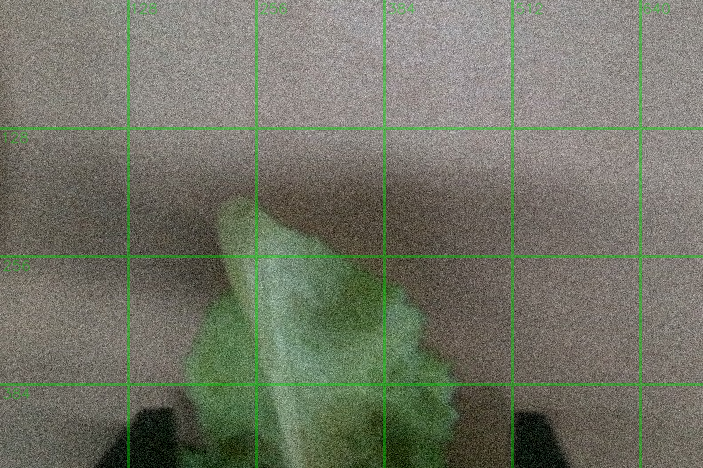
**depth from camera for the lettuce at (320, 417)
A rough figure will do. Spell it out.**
fifteen centimetres

